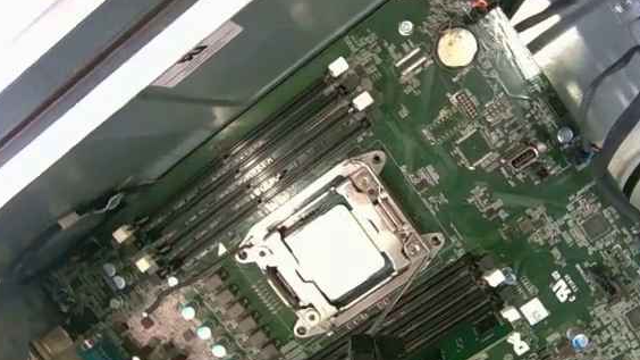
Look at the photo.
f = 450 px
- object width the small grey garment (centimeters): Not in frame
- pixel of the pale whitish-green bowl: Not in this picture
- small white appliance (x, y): Small white appliance not visible
- cpu position in the image: (x=331, y=253)
